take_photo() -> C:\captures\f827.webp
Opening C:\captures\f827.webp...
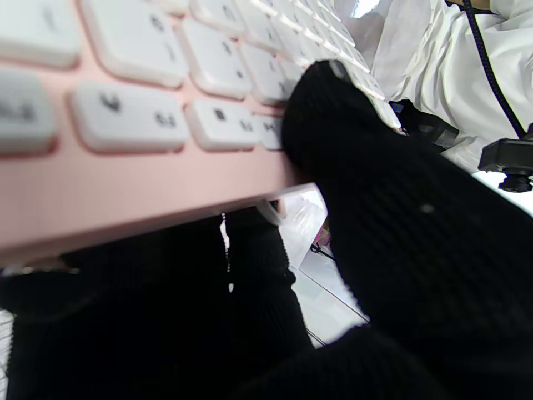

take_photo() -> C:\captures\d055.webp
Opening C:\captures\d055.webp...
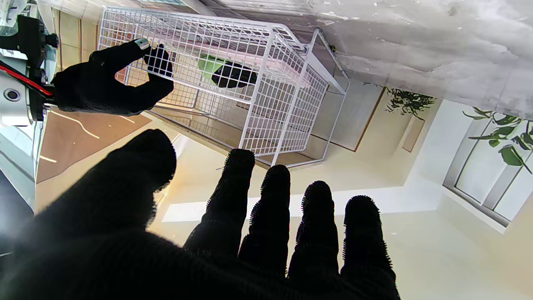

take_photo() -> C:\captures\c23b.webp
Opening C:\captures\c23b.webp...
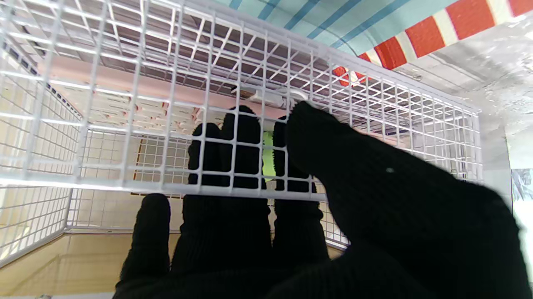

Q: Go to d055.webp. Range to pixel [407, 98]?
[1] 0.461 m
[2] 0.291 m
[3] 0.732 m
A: [1] 0.461 m
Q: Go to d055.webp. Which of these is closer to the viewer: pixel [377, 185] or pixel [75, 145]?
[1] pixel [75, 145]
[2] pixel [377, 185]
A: [2] pixel [377, 185]
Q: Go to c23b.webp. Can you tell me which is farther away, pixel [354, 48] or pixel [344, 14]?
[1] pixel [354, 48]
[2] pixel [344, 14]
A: [1] pixel [354, 48]
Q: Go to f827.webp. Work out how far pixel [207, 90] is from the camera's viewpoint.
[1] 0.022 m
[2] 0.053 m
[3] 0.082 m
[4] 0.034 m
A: [3] 0.082 m
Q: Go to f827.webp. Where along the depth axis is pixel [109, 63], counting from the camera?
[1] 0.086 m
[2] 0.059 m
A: [2] 0.059 m
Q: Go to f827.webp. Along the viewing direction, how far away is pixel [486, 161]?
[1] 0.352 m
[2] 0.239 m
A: [2] 0.239 m
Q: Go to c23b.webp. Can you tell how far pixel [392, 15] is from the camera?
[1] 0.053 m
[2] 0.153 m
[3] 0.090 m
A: [2] 0.153 m
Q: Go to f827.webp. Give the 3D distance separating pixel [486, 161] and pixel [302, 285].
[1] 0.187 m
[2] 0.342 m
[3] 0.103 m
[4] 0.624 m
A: [4] 0.624 m
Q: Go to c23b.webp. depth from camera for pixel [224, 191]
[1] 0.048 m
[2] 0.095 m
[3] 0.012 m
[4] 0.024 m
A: [2] 0.095 m
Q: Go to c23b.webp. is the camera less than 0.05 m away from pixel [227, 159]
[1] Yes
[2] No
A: [2] No
